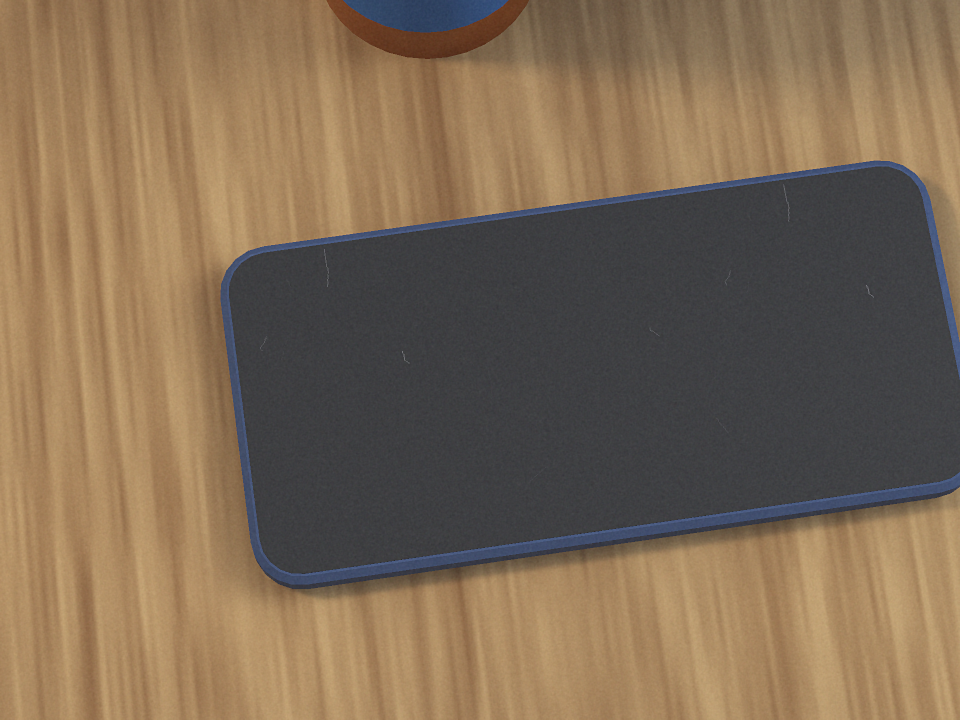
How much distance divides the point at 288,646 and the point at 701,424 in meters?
0.098

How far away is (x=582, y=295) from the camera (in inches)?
21.64

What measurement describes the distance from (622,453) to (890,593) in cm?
6.3

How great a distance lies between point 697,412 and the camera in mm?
543

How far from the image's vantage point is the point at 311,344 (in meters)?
0.547

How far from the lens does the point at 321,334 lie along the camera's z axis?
0.548 m

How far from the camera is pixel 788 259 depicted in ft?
1.810

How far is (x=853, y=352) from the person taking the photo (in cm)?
54.6

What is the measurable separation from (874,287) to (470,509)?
0.324ft

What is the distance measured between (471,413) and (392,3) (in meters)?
0.088

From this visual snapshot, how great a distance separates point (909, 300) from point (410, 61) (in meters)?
0.122

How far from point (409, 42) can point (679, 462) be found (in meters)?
0.111

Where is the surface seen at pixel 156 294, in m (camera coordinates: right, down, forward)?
(-0.070, -0.014, 0.559)

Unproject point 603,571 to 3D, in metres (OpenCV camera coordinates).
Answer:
(0.026, 0.044, 0.542)

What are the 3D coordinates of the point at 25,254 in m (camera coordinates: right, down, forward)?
(-0.099, -0.023, 0.562)

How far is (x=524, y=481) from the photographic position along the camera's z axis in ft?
1.767

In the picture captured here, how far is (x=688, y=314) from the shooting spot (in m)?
0.548

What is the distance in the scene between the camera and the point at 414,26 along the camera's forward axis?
55.6cm
